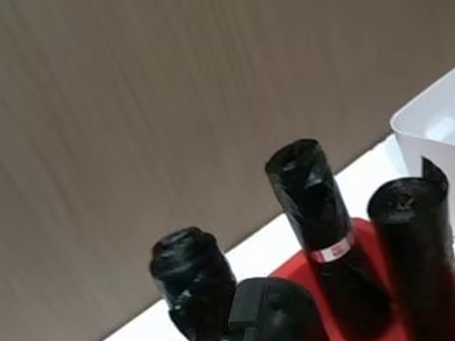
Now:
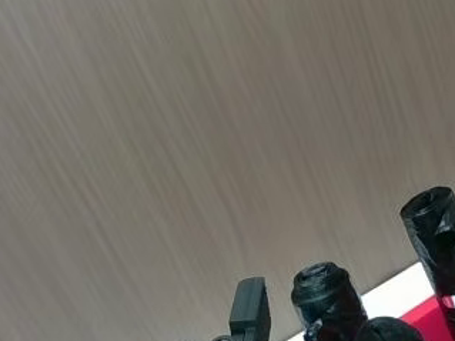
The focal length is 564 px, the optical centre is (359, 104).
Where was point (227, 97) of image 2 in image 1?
[48, 48]
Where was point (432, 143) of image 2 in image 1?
[284, 97]
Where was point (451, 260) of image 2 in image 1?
[320, 213]
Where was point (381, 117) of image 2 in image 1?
[230, 70]
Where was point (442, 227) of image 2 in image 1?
[312, 181]
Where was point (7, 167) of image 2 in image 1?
out of view
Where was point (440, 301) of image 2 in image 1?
[308, 256]
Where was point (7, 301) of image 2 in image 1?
out of view
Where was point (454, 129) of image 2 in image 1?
[305, 82]
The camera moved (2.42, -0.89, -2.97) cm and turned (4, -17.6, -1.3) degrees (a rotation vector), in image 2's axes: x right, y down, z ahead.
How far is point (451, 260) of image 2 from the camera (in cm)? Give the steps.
Same point in image 1: (320, 213)
Lens distortion: small
Without the rotation = (320, 213) rotated by (-4, 17.6, 1.3) degrees = (494, 259)
Shift in x = 494 - 451 = 43 px
Pixels from centre = 494 - 359 = 135 px
Depth = (focal length · move right - pixels from centre · move ahead) / shift = (564 · 2.42 - 135 · (-2.97)) / 43 = (1364.88 - (-400.95)) / 43 = 1765.83 / 43 = 41.1 cm
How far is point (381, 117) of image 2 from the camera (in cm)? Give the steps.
Same point in image 1: (230, 70)
Lens distortion: small
Without the rotation = (230, 70) rotated by (-4, 17.6, 1.3) degrees = (406, 109)
Shift in x = 406 - 381 = 25 px
Pixels from centre = 406 - 359 = 47 px
Depth = (focal length · move right - pixels from centre · move ahead) / shift = (564 · 2.42 - 47 · (-2.97)) / 25 = (1364.88 - (-139.59)) / 25 = 1504.47 / 25 = 60.2 cm
